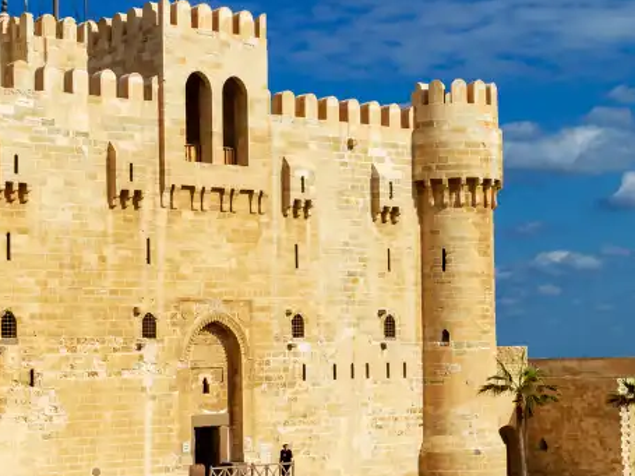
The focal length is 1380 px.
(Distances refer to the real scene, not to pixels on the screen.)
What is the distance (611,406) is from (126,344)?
1488cm

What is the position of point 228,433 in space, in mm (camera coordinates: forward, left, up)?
(36241, 2344, -5134)

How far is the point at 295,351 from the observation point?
3721cm

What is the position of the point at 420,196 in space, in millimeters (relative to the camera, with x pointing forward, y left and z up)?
(40388, -2983, 1214)

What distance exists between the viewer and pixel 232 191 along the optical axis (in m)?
36.0

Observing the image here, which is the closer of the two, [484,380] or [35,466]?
[35,466]

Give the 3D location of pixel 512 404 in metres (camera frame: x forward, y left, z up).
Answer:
(41.19, -5.73, -4.89)

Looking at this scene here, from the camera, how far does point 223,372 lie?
36.2 meters

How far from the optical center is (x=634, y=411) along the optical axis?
133ft

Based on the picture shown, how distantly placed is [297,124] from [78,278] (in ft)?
26.8

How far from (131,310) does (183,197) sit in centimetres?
331

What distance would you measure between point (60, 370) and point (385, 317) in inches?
418

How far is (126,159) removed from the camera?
34.0 meters

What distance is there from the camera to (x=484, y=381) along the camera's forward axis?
131ft

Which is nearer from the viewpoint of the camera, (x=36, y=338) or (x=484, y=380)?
(x=36, y=338)

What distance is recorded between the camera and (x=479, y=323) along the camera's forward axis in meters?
40.1

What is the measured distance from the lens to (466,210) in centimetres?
4023

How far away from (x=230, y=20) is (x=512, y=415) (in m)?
14.4

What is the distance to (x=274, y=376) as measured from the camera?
3670cm

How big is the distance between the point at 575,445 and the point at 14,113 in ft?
64.5
